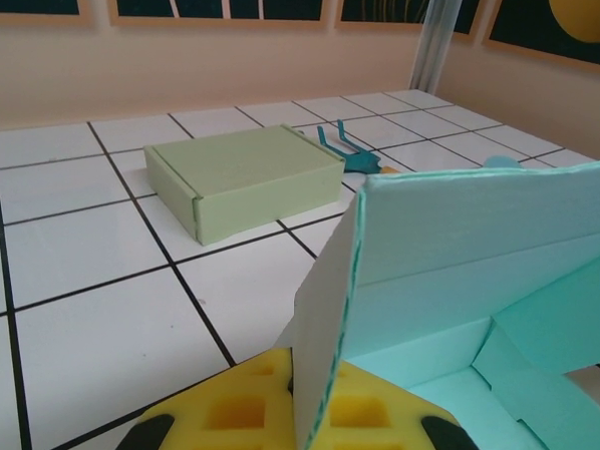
[INFO] true distance point column 407, row 307 to point column 375, row 37: 0.70 meters.
[INFO] true distance point column 513, row 337 to point column 321, row 320: 0.17 meters.
[INFO] true distance point column 291, row 86 to point column 157, row 362: 0.54 meters.
[INFO] farther from viewpoint point column 321, row 320 vs point column 513, row 337: Point column 513, row 337.
[INFO] nearest to cam (point column 443, row 47|point column 157, row 362): Point column 157, row 362.
